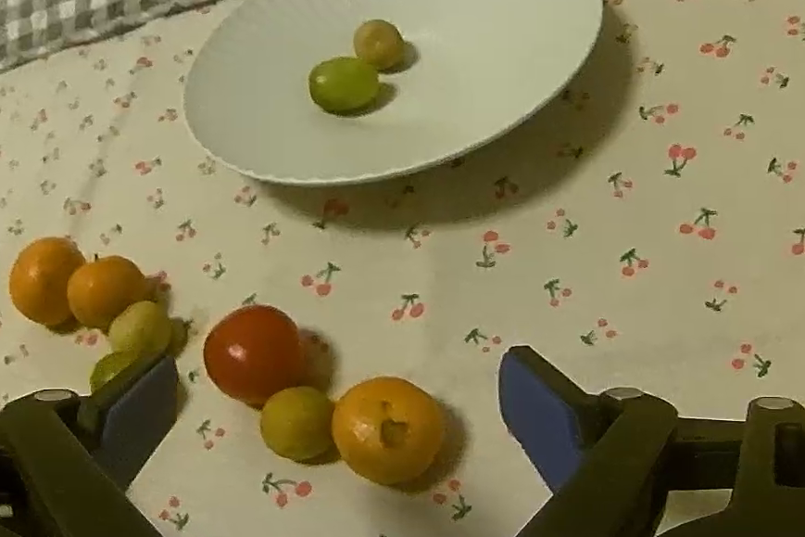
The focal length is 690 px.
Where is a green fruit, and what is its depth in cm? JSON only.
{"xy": [342, 86], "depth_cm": 33.9}
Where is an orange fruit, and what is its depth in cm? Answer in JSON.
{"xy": [388, 426], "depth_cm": 20.2}
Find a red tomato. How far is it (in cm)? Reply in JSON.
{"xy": [255, 350], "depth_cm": 23.6}
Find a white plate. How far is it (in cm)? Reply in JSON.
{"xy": [502, 11], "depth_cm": 34.9}
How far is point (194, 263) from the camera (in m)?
0.317
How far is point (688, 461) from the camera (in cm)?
7.7
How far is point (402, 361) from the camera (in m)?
0.244
